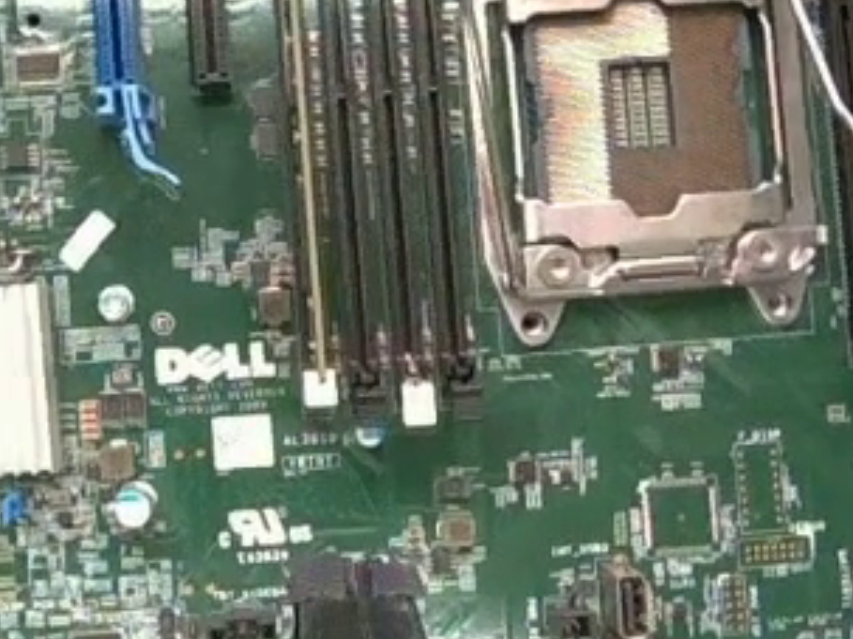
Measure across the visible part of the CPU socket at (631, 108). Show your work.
Physical size ≈ 7.7 cm
Edge pixels: (472, 121), (804, 95)
Size in pixels = √((804 - 472)² + (121 - 95)²) = 333 px
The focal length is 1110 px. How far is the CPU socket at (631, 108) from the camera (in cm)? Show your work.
Depth = focal length × physical size / size in pixels = 1110 × 7.7 / 333 = 25.7 cm
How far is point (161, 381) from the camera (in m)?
0.247
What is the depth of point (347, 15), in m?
0.250
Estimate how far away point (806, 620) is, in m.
0.248
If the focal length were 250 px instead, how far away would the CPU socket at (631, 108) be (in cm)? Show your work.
Depth = focal length × physical size / size in pixels = 250 × 7.7 / 333 = 5.8 cm
